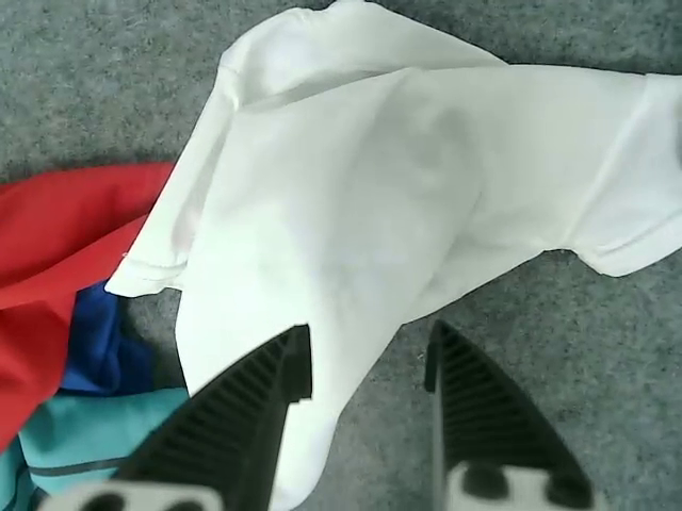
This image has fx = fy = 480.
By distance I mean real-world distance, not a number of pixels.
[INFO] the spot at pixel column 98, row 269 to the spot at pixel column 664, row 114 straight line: 28 centimetres
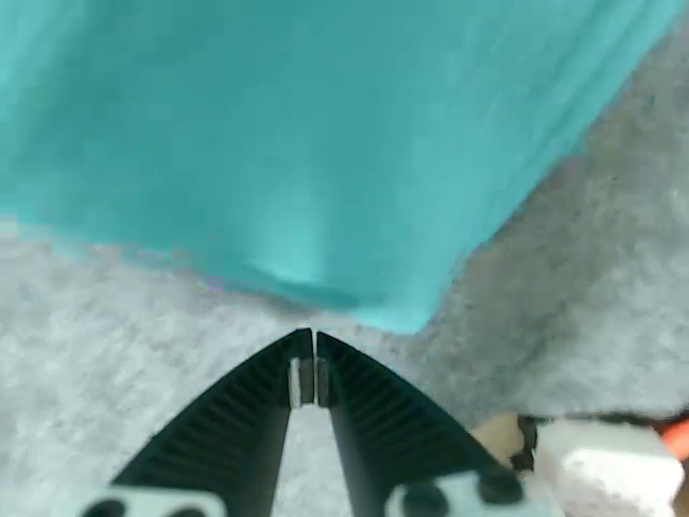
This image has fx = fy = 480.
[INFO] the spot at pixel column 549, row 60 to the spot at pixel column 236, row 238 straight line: 8 centimetres
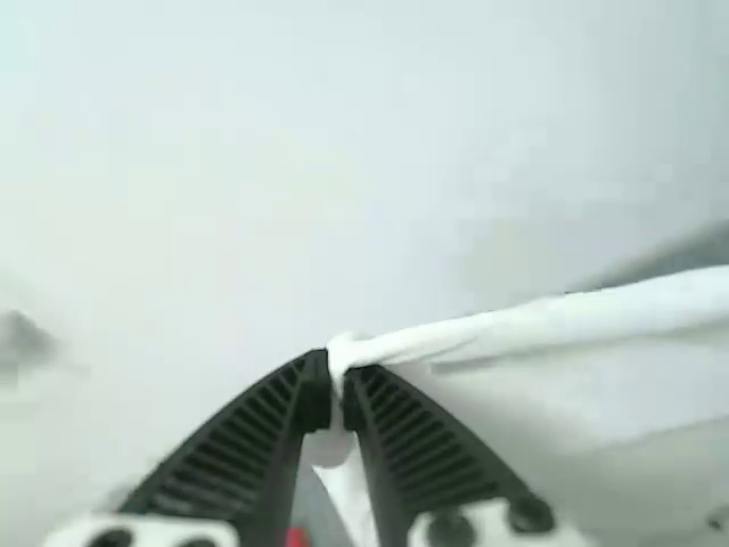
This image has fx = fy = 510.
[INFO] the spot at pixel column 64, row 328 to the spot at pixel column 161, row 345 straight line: 9 centimetres
